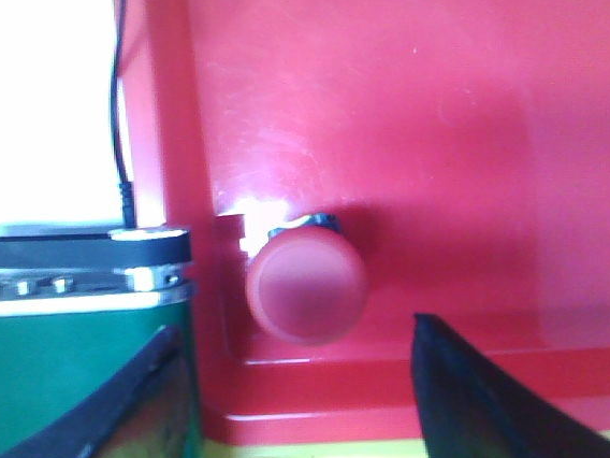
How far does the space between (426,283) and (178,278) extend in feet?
0.368

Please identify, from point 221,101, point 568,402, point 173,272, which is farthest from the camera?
point 221,101

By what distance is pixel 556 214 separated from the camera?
0.754 feet

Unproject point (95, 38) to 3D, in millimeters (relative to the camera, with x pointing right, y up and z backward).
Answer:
(-95, 86, -238)

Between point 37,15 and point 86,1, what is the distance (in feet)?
0.079

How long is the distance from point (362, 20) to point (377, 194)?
0.245 feet

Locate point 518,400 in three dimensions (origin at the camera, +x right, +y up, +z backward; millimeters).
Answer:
(32, -26, -81)

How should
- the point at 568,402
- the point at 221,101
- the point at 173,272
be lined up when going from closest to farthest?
the point at 173,272, the point at 568,402, the point at 221,101

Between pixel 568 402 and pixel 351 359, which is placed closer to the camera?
pixel 568 402

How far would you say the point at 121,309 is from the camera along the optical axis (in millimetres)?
174

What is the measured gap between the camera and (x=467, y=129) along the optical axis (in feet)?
0.752

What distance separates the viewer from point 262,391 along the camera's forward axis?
0.228m

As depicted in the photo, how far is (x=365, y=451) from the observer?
0.705 feet

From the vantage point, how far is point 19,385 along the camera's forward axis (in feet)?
0.582

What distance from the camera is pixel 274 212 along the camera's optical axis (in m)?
0.237

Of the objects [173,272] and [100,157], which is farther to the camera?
[100,157]

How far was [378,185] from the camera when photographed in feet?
0.768

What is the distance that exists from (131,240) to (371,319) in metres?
0.115

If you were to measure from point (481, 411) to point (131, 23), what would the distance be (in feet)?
0.619

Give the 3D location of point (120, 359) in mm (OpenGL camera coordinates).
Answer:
(-61, -43, -175)

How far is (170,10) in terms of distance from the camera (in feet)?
0.713

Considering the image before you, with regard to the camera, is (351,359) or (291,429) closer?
(291,429)

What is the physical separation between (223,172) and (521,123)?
13.0cm
